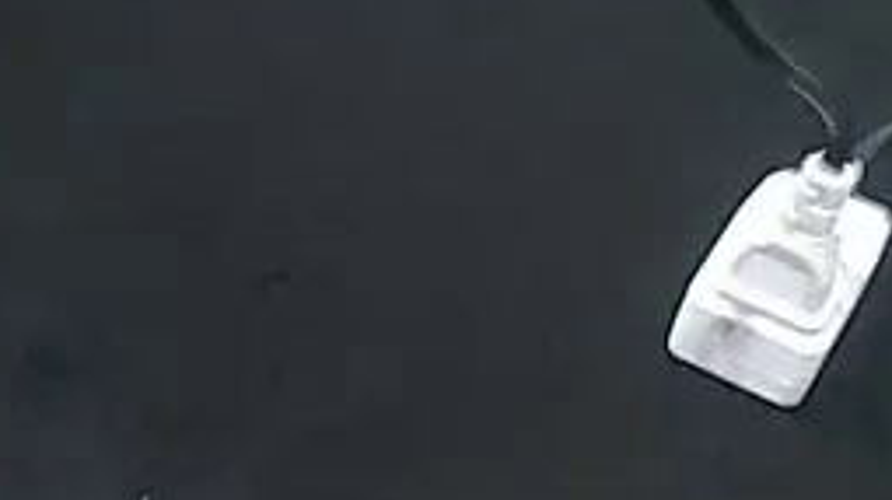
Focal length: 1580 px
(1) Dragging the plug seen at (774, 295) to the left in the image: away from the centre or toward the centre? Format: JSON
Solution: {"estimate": "toward the centre"}
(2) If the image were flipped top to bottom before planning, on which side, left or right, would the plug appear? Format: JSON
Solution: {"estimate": "right"}
